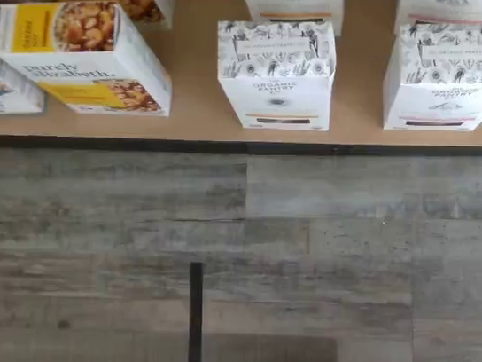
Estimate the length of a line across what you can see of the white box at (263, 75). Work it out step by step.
Real size ≈ 12.2 cm
Opposite edges: (218, 75), (334, 75)
Apparent size = 334 - 218 = 116 px
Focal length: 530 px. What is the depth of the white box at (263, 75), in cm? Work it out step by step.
Depth = focal length × real size / apparent size = 530 × 12.2 / 116 = 55.7 cm
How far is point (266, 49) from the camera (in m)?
0.558
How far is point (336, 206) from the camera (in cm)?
79.4
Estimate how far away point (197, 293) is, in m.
0.791
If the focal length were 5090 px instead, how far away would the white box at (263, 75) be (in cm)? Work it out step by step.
Depth = focal length × real size / apparent size = 5090 × 12.2 / 116 = 535.3 cm
